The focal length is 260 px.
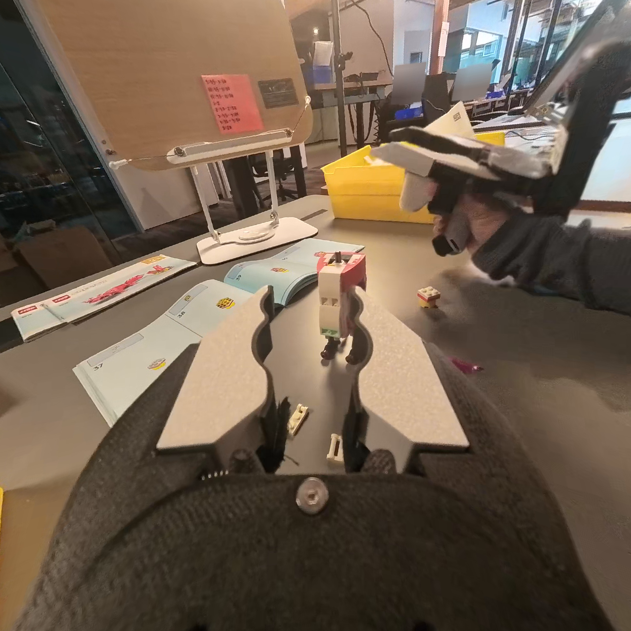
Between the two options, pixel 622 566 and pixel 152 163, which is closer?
pixel 622 566

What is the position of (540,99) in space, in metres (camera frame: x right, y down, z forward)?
(0.647, -0.621, 0.762)

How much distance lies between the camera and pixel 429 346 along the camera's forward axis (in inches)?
3.67

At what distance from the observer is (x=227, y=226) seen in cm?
64.5

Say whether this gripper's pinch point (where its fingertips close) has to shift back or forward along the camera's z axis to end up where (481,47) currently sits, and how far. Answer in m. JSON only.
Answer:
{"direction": "forward", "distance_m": 4.687}

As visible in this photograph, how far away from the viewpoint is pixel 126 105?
359 millimetres

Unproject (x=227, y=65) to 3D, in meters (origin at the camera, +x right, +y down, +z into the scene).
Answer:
(-0.138, -0.391, 0.414)

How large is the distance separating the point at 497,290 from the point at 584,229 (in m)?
0.083

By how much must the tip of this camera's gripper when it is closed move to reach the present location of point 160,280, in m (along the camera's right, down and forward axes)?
(-0.247, -0.041, 0.270)

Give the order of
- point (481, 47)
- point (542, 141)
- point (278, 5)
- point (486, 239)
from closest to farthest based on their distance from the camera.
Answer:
point (486, 239), point (278, 5), point (542, 141), point (481, 47)

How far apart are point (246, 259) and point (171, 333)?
200 mm

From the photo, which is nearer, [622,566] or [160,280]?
[622,566]

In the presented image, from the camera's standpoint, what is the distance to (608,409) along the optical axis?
171mm

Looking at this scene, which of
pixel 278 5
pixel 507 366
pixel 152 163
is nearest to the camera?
pixel 507 366

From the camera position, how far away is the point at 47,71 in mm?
2729

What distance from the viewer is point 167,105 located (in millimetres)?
382

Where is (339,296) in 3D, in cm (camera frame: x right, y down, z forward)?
(1.7, -1.4, 18.8)

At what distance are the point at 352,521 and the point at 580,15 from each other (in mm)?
6648

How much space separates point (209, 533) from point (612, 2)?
1207 millimetres

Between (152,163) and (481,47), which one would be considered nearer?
(152,163)

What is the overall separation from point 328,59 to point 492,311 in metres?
2.454

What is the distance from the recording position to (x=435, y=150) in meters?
0.294

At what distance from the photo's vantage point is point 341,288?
187 mm

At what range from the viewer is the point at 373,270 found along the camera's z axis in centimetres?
36.7

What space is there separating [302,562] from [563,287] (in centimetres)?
32.1

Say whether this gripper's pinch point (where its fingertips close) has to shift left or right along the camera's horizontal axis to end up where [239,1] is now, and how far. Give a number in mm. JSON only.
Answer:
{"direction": "left", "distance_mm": 118}

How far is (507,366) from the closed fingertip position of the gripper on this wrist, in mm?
170
